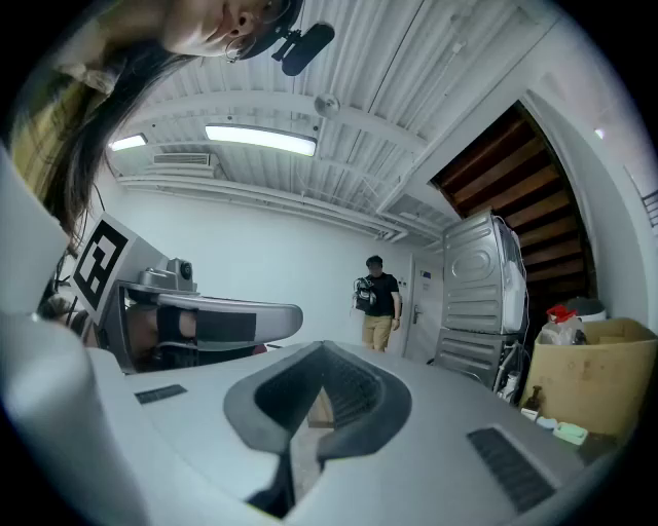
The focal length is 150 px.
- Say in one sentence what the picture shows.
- It shows a wide fisheye view from a gripper in a white room, with a person standing in the background and another close to the camera.
- Camera-to-spot at (x=263, y=228) range in meters? A rough figure will do.
- 2.3 metres.
- Quick one: depth of the person at (x=378, y=298) in meters? A rough figure will do.
- 1.8 metres.
- Between the spot at (x=335, y=308) and the spot at (x=225, y=142), which is at greater depth?
- The spot at (x=335, y=308).
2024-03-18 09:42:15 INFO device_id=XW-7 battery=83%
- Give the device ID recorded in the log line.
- XW-7
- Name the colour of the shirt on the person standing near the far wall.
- Black
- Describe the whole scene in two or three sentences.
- A fisheye view shows a white-walled room with a ribbed ceiling, pipes and a long lit ceiling light. One person stands near the far wall by a door, while another person with long dark hair leans in close at the upper left. On the right are stacked metallic appliances, a cardboard box and the underside of some wooden stairs, and a pale gripper fills the foreground.
- In this photo, does the spot at (x=425, y=239) lie less than 4 metres from the point the shot was taken from? (yes/no)
- Yes.
